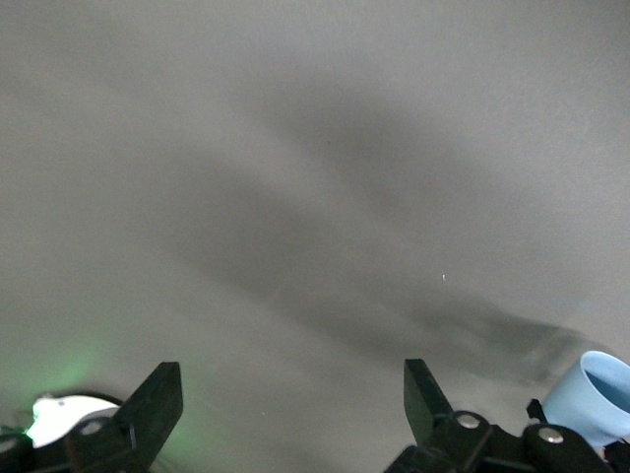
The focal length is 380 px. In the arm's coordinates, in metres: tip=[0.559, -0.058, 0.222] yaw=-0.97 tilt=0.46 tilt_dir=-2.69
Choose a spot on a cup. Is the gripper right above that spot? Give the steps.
Cup: pixel (593, 399)
Spot straight below the gripper: (322, 182)
Offset right in the image: about 0.269 m
Offset up in the image: about -0.196 m
Image right, in the arm's axes = (cos(yaw), sin(yaw)) = (cos(-0.97), sin(-0.97)) = (0.565, -0.825)
Image up, in the arm's axes = (-sin(yaw), cos(yaw)) = (0.825, 0.565)
Move = offset right * image right + offset up * image up = 0.269 * (0.565, -0.825) + (-0.196) * (0.825, 0.565) = (-0.010, -0.333) m
Target = tip + move = (0.559, -0.058) + (-0.010, -0.333) = (0.549, -0.391) m
Length of the move = sqrt((-0.010)^2 + (-0.333)^2) = 0.333 m
Lined up (within 0.02 m)? 0.333 >= 0.02, so no
